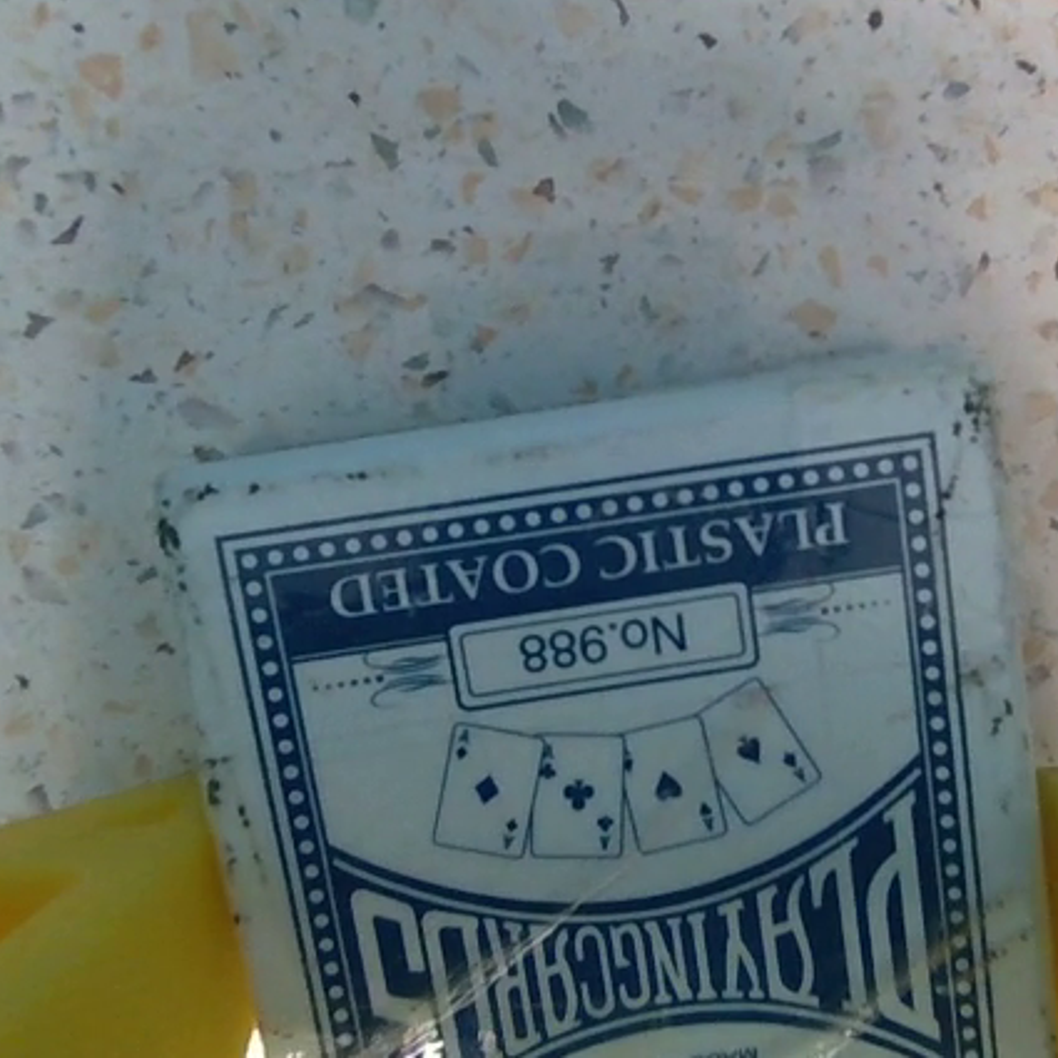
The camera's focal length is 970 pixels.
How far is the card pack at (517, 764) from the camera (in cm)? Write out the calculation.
Actual size ~ 6.5 cm
Opposite edges: (221, 803), (1021, 698)
Size in pixels = sqrt((1021 - 221)**2 + (803 - 698)**2) = 807 px
Distance = focal length * actual size / size in pixels = 970 * 6.5 / 807 = 7.8 cm
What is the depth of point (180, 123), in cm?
8.6
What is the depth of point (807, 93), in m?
0.09
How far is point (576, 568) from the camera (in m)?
0.08
